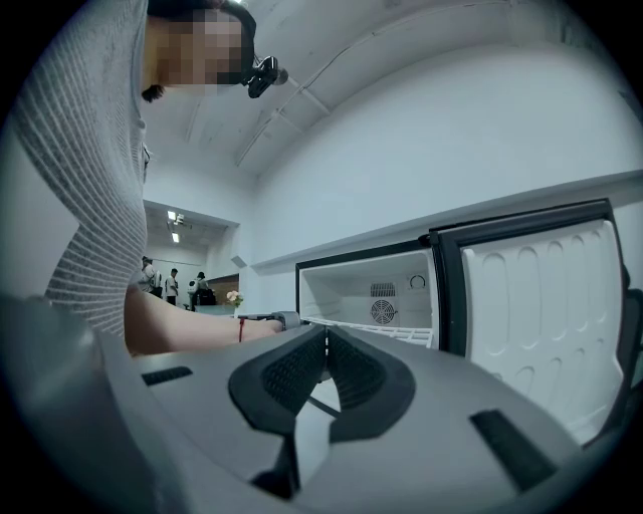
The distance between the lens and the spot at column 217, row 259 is 13 feet.
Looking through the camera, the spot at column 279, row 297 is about 6 feet away.
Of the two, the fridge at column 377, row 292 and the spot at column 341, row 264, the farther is the fridge at column 377, row 292.
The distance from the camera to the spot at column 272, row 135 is 6 feet.
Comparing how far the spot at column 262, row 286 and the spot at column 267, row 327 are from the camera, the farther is the spot at column 262, row 286.
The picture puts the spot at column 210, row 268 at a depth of 15 feet.
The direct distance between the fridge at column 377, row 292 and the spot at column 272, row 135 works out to 8 feet.
